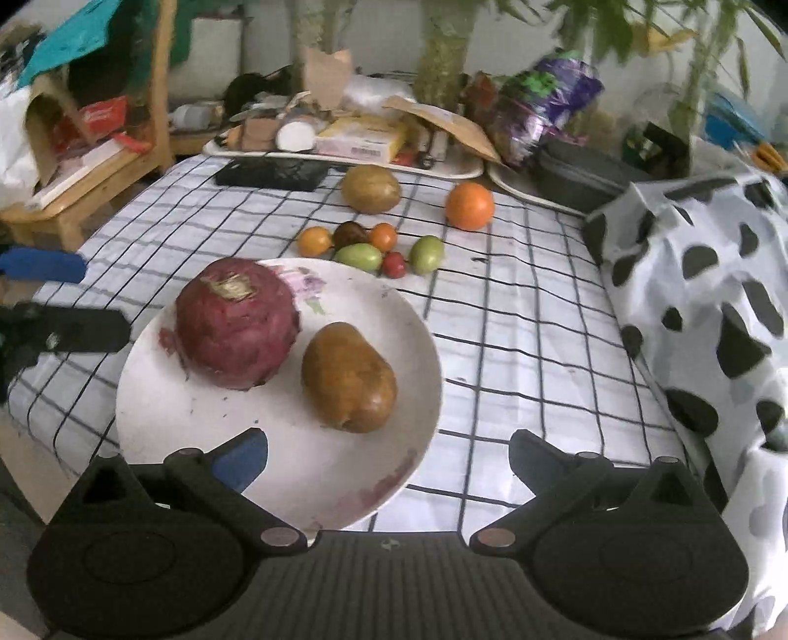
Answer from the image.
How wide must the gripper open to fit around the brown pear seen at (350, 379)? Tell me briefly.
About 6.4 centimetres across.
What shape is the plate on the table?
Round
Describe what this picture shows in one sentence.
A gripper faces a table with a checked cloth, where a plate holds a red-purple round vegetable and a brown pear-shaped item, with small fruits and clutter behind it.
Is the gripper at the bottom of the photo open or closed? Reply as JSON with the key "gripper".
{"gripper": "open"}
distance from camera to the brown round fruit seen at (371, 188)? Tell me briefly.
That's 34.5 centimetres.
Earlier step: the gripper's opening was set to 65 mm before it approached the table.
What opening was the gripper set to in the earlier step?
65 mm
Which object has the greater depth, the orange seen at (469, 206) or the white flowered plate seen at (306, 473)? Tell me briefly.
the orange
